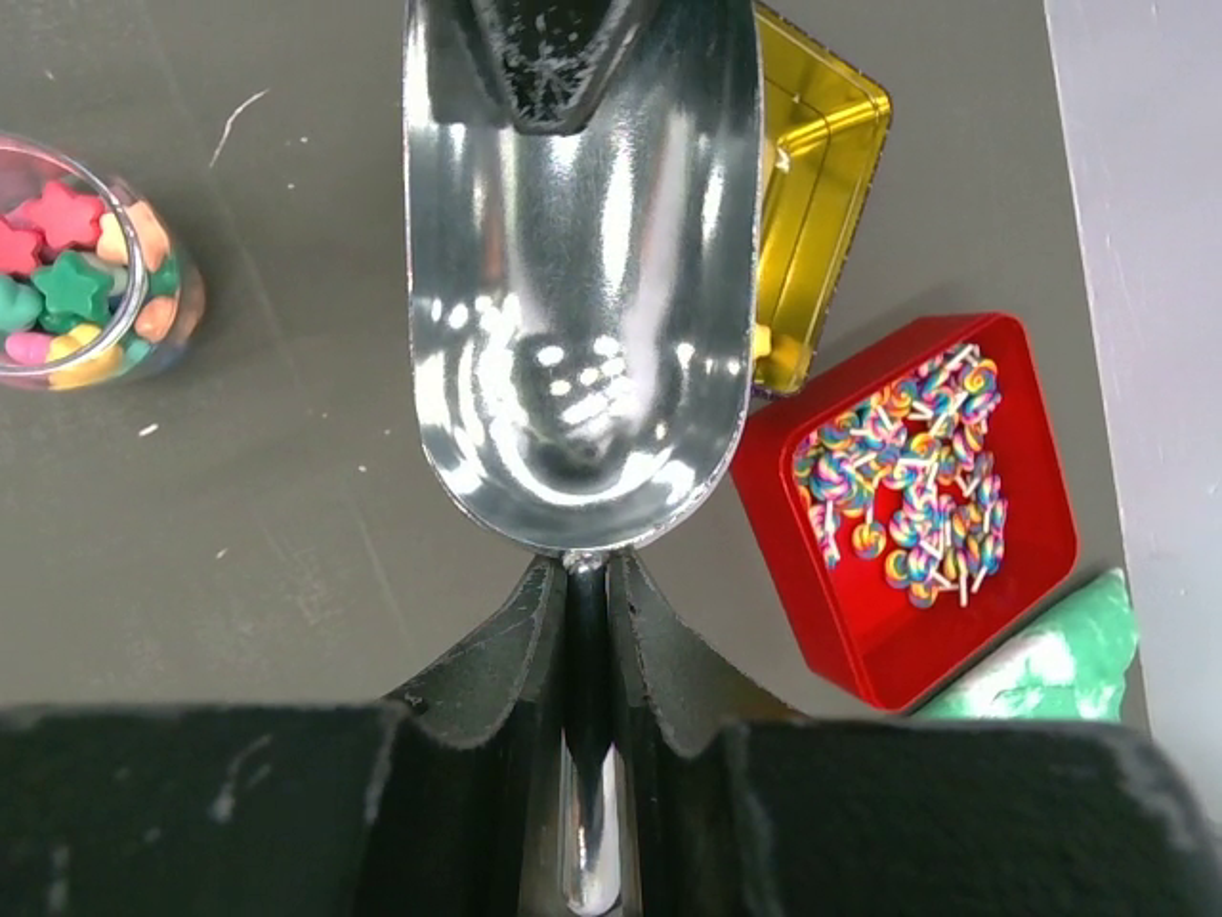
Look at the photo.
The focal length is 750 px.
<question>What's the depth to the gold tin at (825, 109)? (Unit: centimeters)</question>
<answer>40.8 cm</answer>
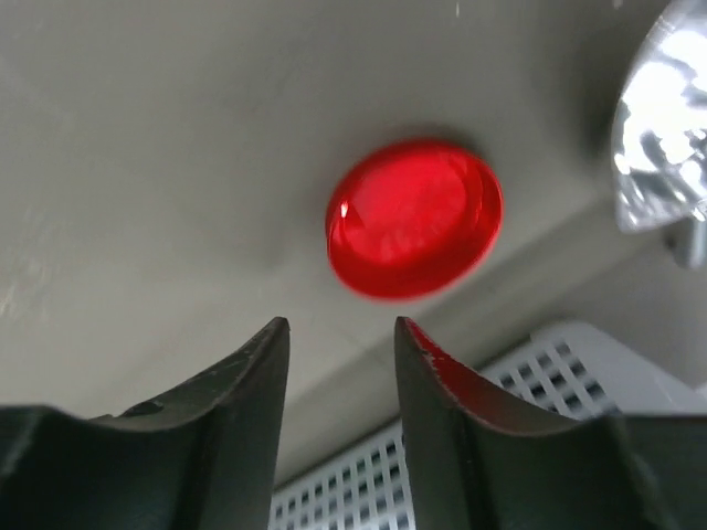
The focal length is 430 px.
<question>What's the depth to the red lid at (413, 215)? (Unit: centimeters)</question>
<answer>16.0 cm</answer>
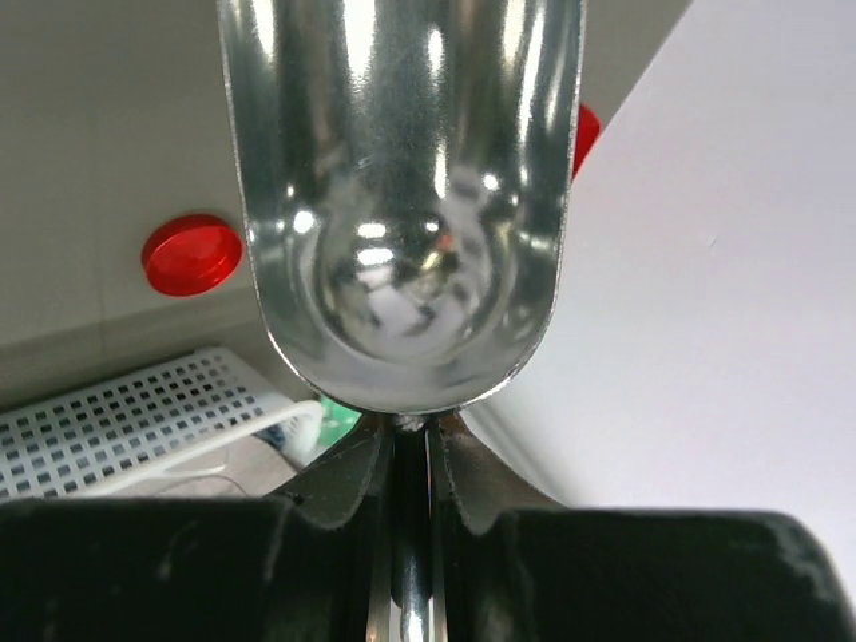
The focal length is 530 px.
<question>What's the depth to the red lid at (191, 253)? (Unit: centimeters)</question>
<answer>35.4 cm</answer>
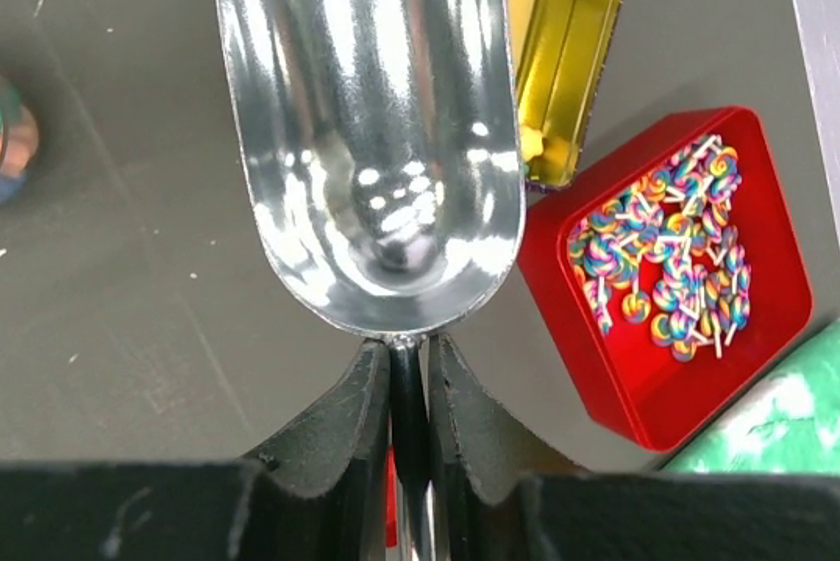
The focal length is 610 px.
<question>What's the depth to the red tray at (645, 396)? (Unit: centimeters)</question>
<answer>47.1 cm</answer>
